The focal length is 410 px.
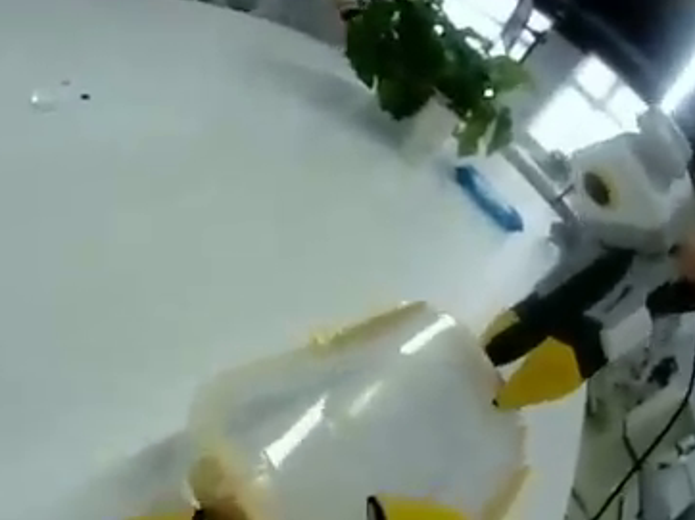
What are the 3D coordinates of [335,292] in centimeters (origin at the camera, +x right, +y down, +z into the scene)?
(-1.0, 2.5, 31.5)

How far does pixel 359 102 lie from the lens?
2.724ft

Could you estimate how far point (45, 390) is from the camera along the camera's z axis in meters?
0.139

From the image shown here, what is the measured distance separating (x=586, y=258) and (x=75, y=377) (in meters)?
0.313

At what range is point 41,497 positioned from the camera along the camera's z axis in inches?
4.22

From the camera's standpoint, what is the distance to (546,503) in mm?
298

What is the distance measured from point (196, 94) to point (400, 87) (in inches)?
15.06

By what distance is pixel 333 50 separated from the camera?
1.231m

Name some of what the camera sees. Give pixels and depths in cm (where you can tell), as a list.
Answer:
- potted green plant (434, 56): 61.3 cm
- clear plastic container (367, 432)

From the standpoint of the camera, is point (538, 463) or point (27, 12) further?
point (27, 12)

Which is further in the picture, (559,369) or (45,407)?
(559,369)

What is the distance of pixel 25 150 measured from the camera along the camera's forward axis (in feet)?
0.732

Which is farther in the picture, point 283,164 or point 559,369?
point 283,164

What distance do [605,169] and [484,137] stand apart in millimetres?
647

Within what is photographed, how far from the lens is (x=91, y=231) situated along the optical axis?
0.707ft

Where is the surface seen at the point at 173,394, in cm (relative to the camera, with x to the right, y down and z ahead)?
(-8.5, 6.6, 18.0)

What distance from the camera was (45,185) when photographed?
215 millimetres

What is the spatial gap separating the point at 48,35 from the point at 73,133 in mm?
268
